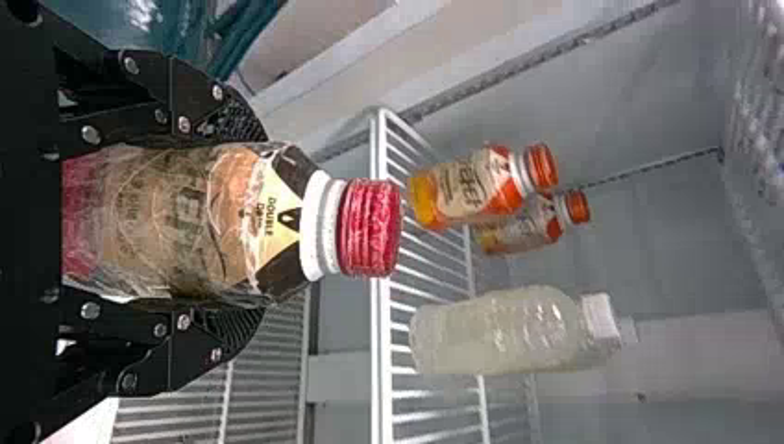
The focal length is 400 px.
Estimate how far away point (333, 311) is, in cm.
83.5
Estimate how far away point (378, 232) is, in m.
0.147
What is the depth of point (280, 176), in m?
0.144
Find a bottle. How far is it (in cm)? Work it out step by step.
Location: (224, 219)
Edges: (232, 145), (232, 302)
Size in pixels = 302 − 145 = 157 px
Real size ≈ 5.9 cm
Depth = focal length × real size ÷ size in pixels = 400 × 5.9 ÷ 157 = 15.0 cm
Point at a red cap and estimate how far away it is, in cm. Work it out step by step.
Location: (368, 222)
Edges: (365, 274), (373, 182)
Size in pixels = √((373 − 365)² + (274 − 182)²) = 92 px
Real size ≈ 3.5 cm
Depth = focal length × real size ÷ size in pixels = 400 × 3.5 ÷ 92 = 15.2 cm
